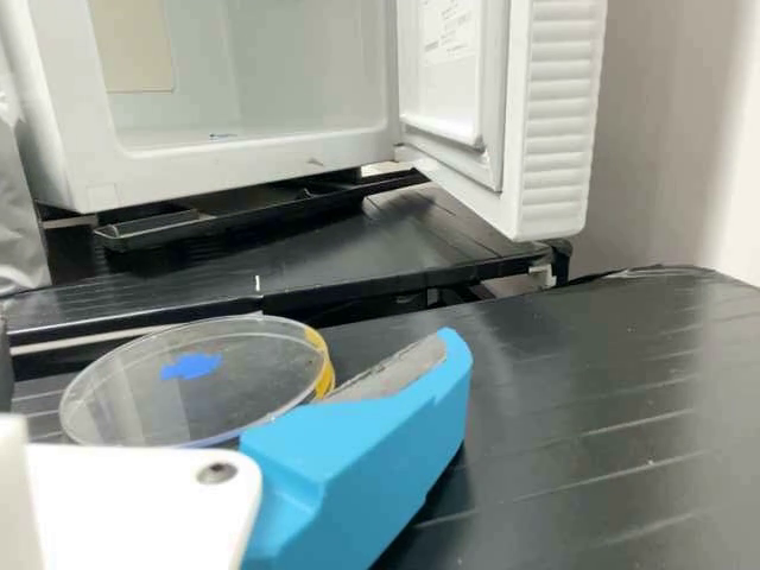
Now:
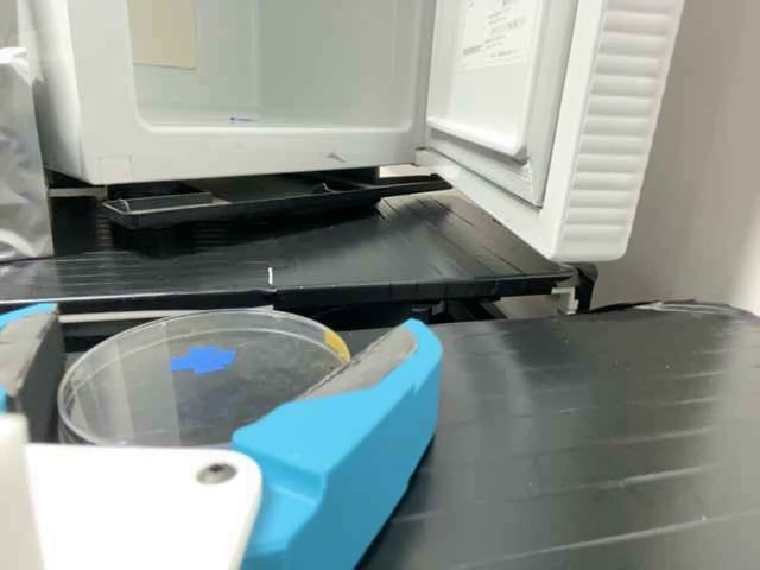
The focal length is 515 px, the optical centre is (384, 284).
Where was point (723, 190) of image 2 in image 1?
[681, 156]
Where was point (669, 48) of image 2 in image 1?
[600, 30]
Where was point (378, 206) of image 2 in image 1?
[362, 205]
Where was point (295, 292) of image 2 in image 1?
[280, 296]
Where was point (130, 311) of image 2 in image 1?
[126, 330]
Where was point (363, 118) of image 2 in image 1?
[341, 120]
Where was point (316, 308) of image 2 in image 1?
[304, 309]
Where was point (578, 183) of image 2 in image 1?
[530, 166]
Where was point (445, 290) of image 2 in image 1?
[425, 279]
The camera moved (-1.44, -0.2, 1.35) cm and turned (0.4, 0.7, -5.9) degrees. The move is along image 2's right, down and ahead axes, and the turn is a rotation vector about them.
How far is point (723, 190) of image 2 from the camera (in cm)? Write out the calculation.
Match in image 1: (681, 156)
Lens distortion: small
With the camera's turn undone = (681, 156) rotated by (-0.4, -0.7, 5.9) degrees = (684, 191)
Disparity in x = 684 - 723 = -39 px
Pixels from centre = 684 - 384 = 300 px
Depth = (focal length * move right - pixels from centre * move ahead) / disparity = (515 * (-1.44) - 300 * 1.35) / (-39) = (-741.6 - 405) / (-39) = -1146.6 / (-39) = 29.4 cm
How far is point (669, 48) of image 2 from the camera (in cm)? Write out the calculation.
Match in image 1: (600, 30)
Lens distortion: small
With the camera's turn undone = (600, 30) rotated by (-0.4, -0.7, 5.9) degrees = (616, 59)
Disparity in x = 616 - 669 = -53 px
Pixels from centre = 616 - 384 = 232 px
Depth = (focal length * move right - pixels from centre * move ahead) / disparity = (515 * (-1.44) - 232 * 1.35) / (-53) = (-741.6 - 313.2) / (-53) = -1054.8 / (-53) = 19.9 cm
